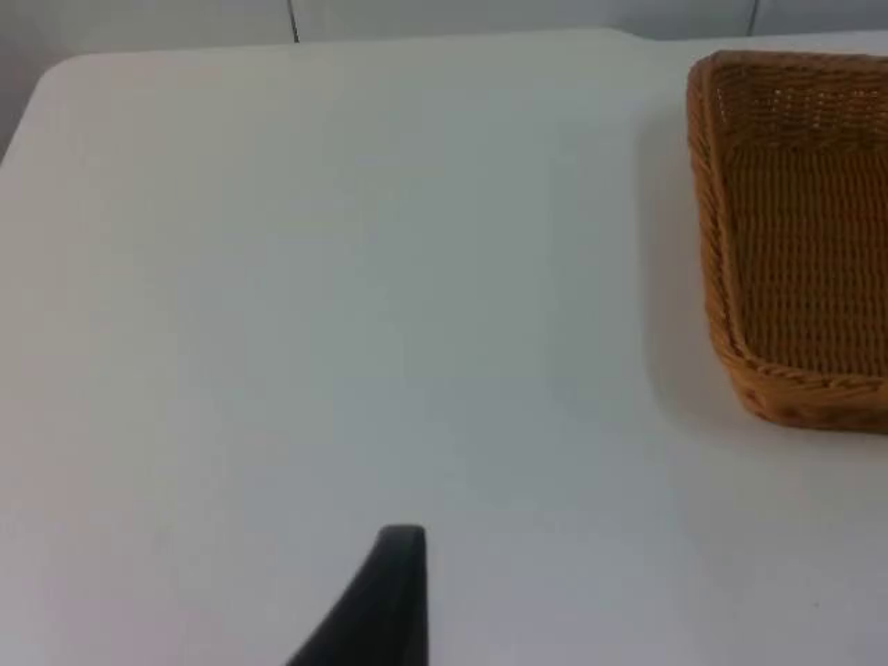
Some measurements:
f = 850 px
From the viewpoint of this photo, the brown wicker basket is 608 mm away.
